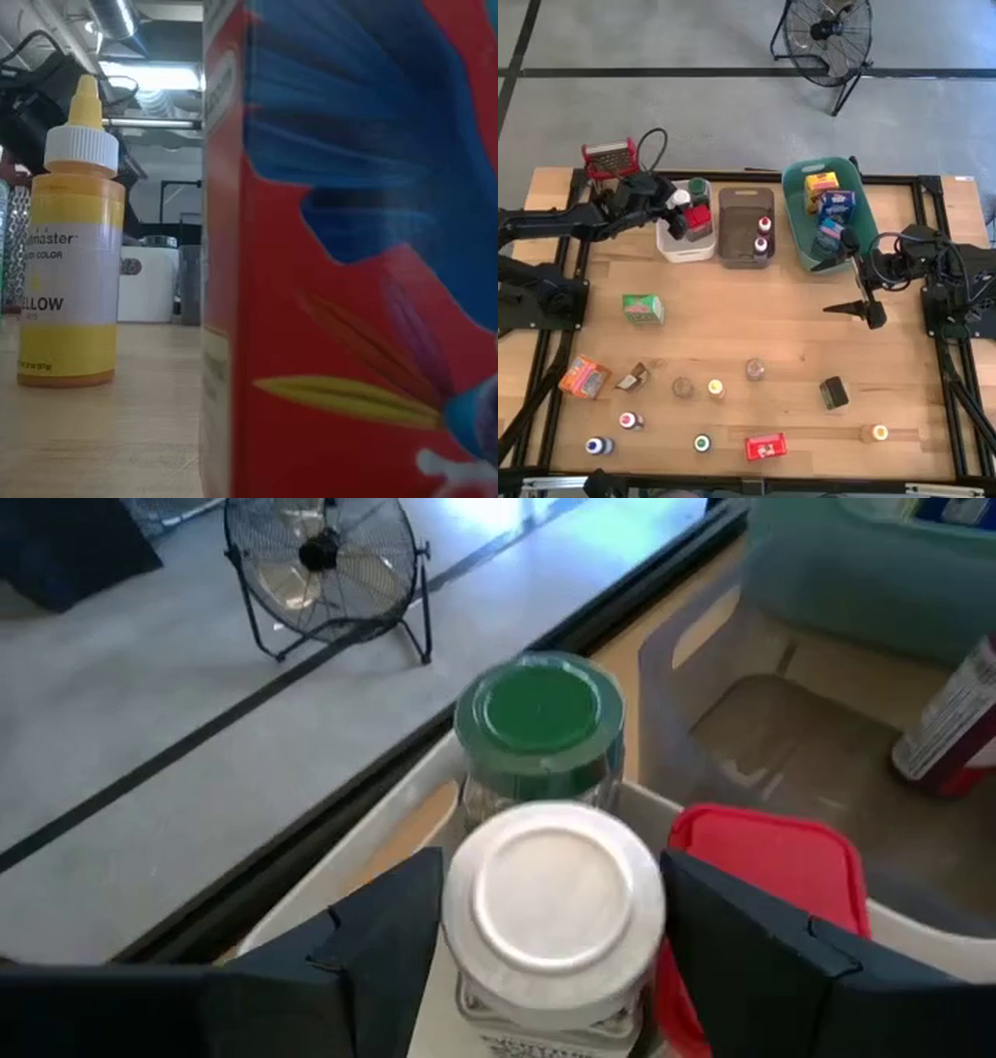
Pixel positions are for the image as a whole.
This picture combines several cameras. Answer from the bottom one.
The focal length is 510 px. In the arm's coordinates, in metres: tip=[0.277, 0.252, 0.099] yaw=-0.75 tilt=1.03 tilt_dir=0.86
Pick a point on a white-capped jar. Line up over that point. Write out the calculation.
White-capped jar: at (554, 885)
Where the gripper would land: (549, 871)
Gap right in the picture ~ 0.000 m
Gap up in the picture ~ -0.009 m
Picture right, in the arm's axes = (cos(yaw), sin(yaw)) = (cos(-0.75), sin(-0.75)) = (0.732, -0.682)
Picture up, in the arm's axes = (-sin(yaw), cos(yaw)) = (0.682, 0.732)
Move = gap right * picture right + gap up * picture up = 0.000 * (0.732, -0.682) + (-0.009) * (0.682, 0.732) = (-0.006, -0.007) m
New position = tip + move = (0.277, 0.252) + (-0.006, -0.007) = (0.271, 0.245) m
Distance to move = sqrt((-0.006)**2 + (-0.007)**2) = 0.009 m
Lined up before moving (within 0.02 m)? 0.009 < 0.02, so yes
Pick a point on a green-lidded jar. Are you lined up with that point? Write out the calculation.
Green-lidded jar: at (539, 716)
Where the gripper would land: (549, 871)
Gap right in the picture ~ -0.001 m
Gap up in the picture ~ 0.040 m
Picture right, in the arm's axes = (cos(yaw), sin(yaw)) = (cos(-0.75), sin(-0.75)) = (0.732, -0.682)
Picture up, in the arm's axes = (-sin(yaw), cos(yaw)) = (0.682, 0.732)
Move = gap right * picture right + gap up * picture up = -0.001 * (0.732, -0.682) + 0.040 * (0.682, 0.732) = (0.027, 0.030) m
New position = tip + move = (0.277, 0.252) + (0.027, 0.030) = (0.304, 0.282) m
Distance to move = sqrt(0.027**2 + 0.030**2) = 0.040 m
Lined up (within 0.02 m)? 0.040 >= 0.02, so no
